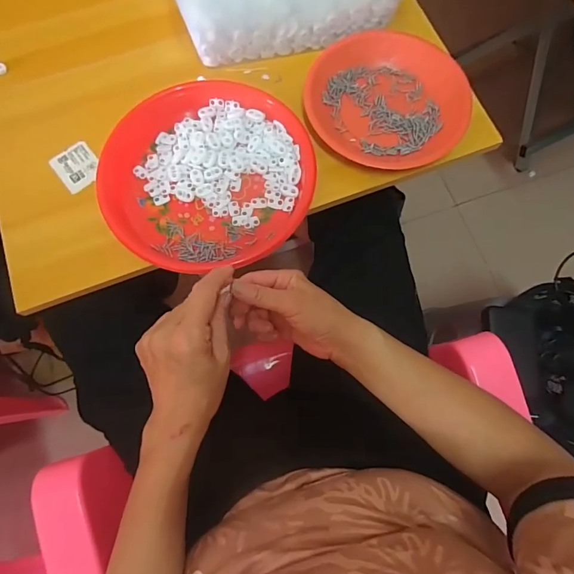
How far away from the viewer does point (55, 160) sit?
478 millimetres

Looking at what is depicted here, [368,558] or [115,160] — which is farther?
[115,160]

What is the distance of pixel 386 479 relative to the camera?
0.34 meters

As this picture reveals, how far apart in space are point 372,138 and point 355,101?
0.182 feet

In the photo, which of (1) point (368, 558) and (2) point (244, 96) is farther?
(2) point (244, 96)

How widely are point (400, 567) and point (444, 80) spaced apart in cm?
50.6

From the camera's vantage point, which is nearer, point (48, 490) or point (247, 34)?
point (48, 490)

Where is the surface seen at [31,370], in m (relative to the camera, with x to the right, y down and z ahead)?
(-0.554, 0.182, 0.869)

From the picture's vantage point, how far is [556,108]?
3.437 ft

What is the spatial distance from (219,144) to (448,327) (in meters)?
0.55

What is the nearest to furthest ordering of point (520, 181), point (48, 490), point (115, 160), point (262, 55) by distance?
point (48, 490) → point (115, 160) → point (262, 55) → point (520, 181)

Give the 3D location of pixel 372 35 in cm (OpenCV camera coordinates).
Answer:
(10.4, -30.7, 48.9)

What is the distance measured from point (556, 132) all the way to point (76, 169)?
1.14 metres

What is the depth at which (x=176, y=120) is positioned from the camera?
489 mm

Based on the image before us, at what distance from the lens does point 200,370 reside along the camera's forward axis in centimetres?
31.7

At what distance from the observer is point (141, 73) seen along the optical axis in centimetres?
55.0

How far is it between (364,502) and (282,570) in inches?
3.17

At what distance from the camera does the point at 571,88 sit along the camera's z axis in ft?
3.29

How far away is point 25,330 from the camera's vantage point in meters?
0.69

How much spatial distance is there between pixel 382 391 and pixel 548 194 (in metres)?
0.95

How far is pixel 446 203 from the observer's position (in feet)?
3.22

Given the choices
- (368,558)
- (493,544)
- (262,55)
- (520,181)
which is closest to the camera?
(368,558)

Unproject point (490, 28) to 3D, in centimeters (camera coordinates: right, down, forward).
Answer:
(63.2, -80.0, 124.3)
